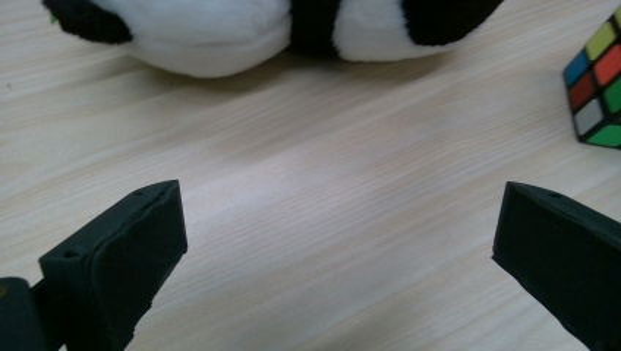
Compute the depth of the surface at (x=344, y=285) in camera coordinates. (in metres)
Roughly 0.131 metres.
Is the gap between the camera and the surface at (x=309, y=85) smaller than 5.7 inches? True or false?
false
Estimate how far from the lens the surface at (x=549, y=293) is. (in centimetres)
The camera is 7.2 centimetres from the surface at (x=549, y=293).
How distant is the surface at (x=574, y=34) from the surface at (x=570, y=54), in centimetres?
approx 2.4 centimetres
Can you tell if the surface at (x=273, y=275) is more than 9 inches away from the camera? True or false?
false
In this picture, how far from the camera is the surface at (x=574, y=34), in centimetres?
I'd estimate 21.3 centimetres.
